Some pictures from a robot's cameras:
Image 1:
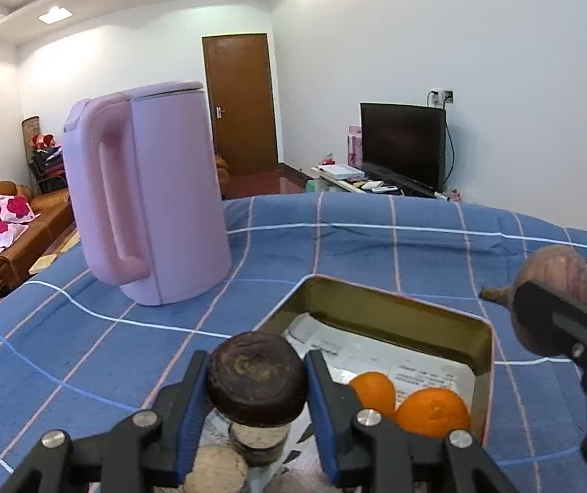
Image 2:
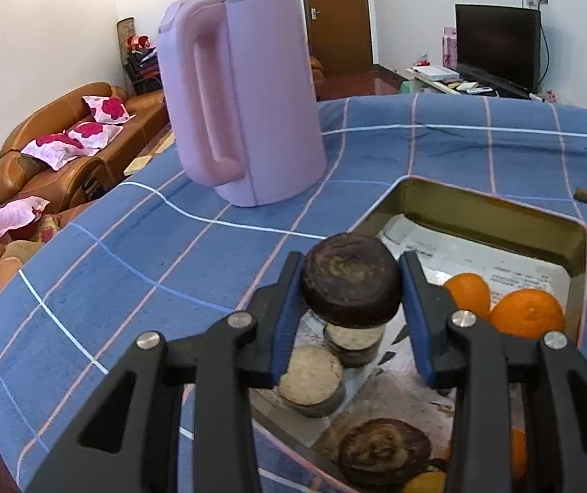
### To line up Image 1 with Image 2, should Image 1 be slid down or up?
up

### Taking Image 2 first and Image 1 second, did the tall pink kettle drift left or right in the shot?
left

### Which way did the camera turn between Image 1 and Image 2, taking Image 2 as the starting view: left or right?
right

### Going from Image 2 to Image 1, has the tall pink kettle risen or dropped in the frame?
dropped

